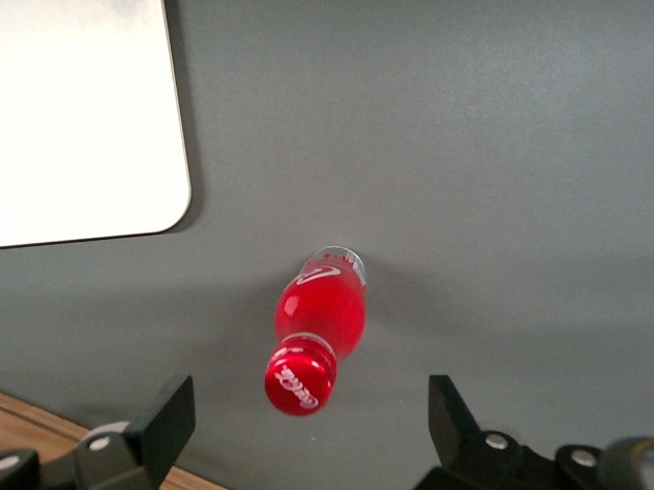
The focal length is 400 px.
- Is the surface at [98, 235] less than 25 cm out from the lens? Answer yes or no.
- no
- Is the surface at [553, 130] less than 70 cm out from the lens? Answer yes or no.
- yes
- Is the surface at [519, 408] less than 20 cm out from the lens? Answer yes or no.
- no
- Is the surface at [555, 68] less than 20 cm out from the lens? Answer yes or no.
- no
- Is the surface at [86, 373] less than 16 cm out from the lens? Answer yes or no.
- no
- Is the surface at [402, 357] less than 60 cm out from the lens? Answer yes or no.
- yes
